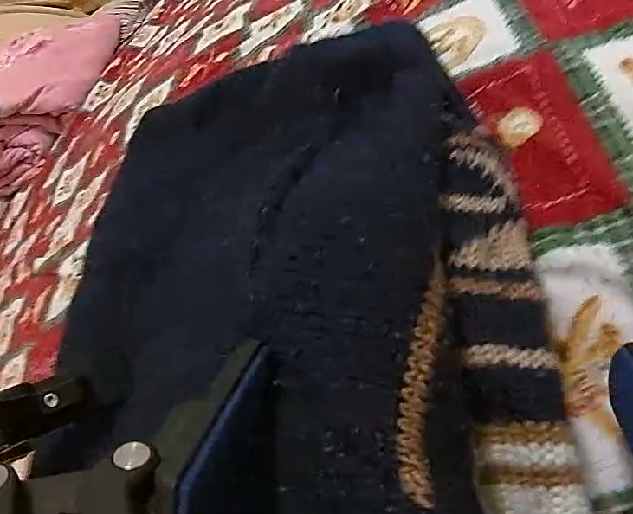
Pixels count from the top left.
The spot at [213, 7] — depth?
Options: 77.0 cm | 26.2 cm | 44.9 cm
77.0 cm
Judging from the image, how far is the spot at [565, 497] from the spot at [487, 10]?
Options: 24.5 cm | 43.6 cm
24.5 cm
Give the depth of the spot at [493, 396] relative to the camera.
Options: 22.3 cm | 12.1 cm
12.1 cm
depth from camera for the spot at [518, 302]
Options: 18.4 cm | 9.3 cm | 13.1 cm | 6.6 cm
13.1 cm
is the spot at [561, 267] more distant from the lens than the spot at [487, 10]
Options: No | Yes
No
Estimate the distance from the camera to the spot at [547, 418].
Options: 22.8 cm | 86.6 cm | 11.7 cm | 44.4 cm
11.7 cm
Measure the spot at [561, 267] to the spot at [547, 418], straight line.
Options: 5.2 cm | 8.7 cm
5.2 cm
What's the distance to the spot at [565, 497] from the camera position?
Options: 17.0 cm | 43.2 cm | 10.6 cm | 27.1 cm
10.6 cm
